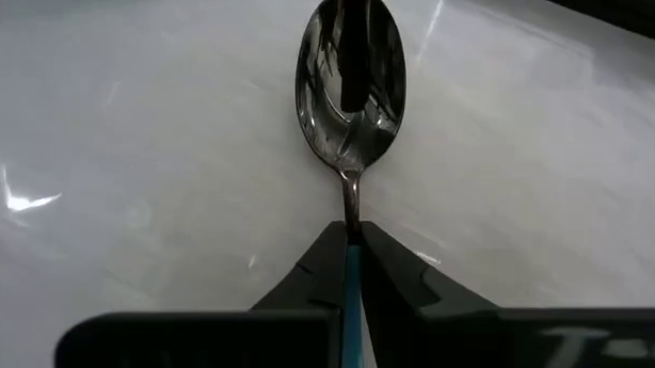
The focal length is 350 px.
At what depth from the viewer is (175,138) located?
0.286 feet

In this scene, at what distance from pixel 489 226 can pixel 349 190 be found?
0.120 feet

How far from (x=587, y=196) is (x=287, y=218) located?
0.08m

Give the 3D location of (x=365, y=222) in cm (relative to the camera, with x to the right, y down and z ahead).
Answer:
(0.9, 0.9, 8.4)

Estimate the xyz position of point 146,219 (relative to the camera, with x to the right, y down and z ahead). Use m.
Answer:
(-0.045, 0.009, 0.086)

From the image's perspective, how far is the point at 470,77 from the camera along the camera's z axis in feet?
0.29

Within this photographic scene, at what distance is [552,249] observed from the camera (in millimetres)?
88

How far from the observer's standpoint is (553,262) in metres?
0.09

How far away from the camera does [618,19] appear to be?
9.1cm

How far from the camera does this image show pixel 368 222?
0.08 m

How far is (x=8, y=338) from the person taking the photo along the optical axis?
8.3 centimetres

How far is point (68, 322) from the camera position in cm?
8.4

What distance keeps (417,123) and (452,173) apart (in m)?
0.01

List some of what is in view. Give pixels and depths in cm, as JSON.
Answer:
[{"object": "dark shiny bowl", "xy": [349, 82], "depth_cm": 8.0}, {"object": "teal handle", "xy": [352, 236], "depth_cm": 8.5}]
